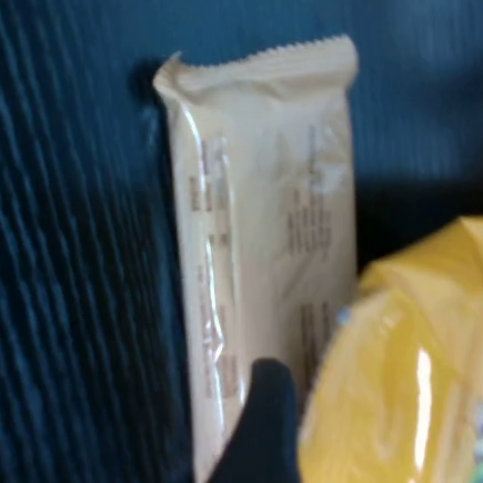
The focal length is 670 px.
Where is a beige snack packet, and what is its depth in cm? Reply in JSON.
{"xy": [261, 228], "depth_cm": 19.3}
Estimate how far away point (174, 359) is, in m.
0.20
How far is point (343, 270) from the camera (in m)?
0.21
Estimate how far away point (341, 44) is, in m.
0.20
